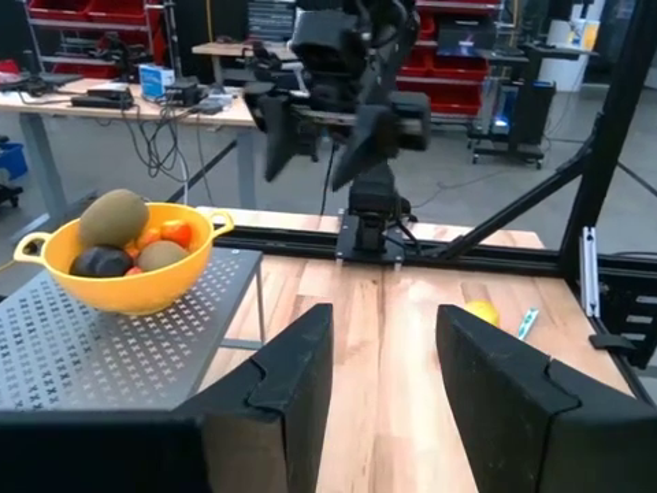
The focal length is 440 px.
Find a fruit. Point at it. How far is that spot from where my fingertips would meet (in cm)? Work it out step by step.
Where the fingertips would meet: at (388, 328), depth ≈ 11.0 cm
Fruit: at (114, 219), depth ≈ 43.4 cm
Forward = object depth - fingertip depth = 43.4 - 11.0 = 32.4 cm
Right of the fingertips ≈ -23.9 cm
Down from the fingertips ≈ -4.9 cm
Total distance = sqrt(forward^2 + right^2 + down^2) = sqrt(32.4^2 + (-23.9)^2 + (-4.9)^2) = 40.6 cm
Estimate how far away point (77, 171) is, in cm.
329.0
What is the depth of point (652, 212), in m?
3.197
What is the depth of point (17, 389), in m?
0.347
